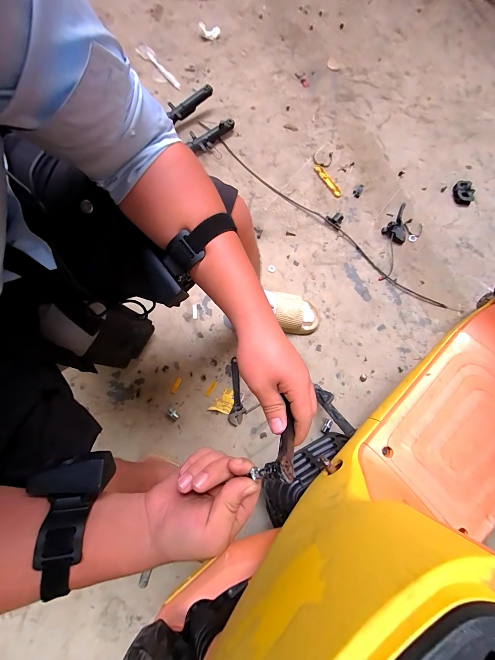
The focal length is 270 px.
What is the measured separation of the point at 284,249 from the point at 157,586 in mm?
1090

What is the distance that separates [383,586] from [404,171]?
122.1 centimetres

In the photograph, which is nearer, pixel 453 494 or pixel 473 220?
pixel 453 494

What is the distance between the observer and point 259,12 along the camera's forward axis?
1209mm

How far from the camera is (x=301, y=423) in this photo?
287 millimetres

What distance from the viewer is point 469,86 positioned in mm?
1115

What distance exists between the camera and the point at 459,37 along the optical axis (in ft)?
3.716

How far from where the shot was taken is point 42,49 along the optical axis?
0.173 metres

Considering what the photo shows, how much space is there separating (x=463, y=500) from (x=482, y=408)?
18.1 cm

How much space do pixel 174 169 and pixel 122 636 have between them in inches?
45.21

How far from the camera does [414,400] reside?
544 mm

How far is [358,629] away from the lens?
0.195 meters

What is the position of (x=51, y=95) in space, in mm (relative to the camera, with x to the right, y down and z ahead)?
(-137, -164, 189)

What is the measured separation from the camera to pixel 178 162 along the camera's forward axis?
0.283 metres

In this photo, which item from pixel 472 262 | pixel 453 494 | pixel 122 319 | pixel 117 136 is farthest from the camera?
pixel 472 262

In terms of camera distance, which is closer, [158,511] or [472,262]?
[158,511]

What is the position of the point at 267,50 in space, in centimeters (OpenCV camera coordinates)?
(8.7, -118.5, 114.4)

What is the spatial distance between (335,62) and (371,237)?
81.0 centimetres

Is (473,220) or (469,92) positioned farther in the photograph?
(469,92)

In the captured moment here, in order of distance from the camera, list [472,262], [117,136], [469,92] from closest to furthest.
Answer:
[117,136]
[472,262]
[469,92]

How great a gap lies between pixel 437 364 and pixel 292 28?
149.5 centimetres

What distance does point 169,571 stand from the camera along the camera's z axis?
76.6cm

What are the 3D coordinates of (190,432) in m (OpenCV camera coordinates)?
(-0.172, 0.308, 0.815)
